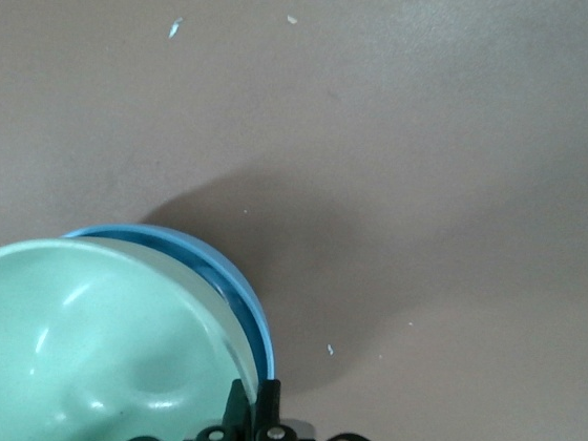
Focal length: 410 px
Tell the distance of the fingers tips to the green bowl near 87,345. In cm, please. Use a full sentence.
The green bowl near 87,345 is located 9 centimeters from the end effector's fingertips.

What is the remaining forward travel for the fingers to reach the blue bowl near 183,247 in cm? Use a full sentence.
Counting only the direction the gripper points, the blue bowl near 183,247 is ahead of the jaw tips by 3 centimeters.

does the gripper's pointing line pass within 3 centimeters of the blue bowl near 183,247
no

